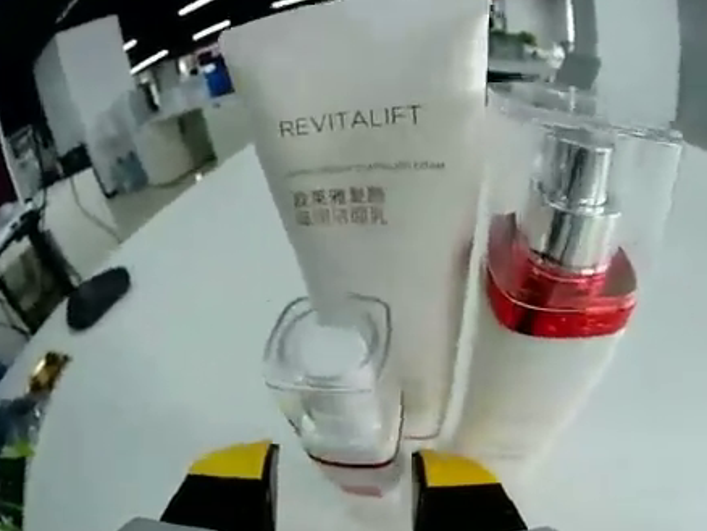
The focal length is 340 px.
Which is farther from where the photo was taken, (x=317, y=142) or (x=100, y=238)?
(x=100, y=238)

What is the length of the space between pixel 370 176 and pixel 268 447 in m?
0.081

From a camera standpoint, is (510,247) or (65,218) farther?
(65,218)

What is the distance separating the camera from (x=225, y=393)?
21.2 centimetres

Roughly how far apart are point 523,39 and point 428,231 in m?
3.961

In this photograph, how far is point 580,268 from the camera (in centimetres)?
6.2

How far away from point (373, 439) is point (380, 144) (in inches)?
2.84

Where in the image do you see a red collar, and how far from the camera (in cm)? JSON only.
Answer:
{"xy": [560, 318], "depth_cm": 6.5}

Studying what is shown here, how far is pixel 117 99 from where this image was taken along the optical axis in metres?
2.872

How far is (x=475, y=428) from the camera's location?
102 mm

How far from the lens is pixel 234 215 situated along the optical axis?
43.7 cm

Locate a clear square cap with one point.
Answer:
(331, 389)

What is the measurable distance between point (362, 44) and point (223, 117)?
8.792ft

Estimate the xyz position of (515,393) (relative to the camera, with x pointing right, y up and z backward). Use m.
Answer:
(0.044, -0.033, -0.080)

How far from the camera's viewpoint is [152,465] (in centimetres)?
16.7

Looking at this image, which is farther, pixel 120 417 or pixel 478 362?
pixel 120 417

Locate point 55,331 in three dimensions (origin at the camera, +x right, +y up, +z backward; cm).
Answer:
(-37.5, -7.5, -30.3)

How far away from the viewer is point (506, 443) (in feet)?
0.319

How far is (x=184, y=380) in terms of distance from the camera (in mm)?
225

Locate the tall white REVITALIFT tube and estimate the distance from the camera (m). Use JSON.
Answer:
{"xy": [362, 196], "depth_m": 0.076}
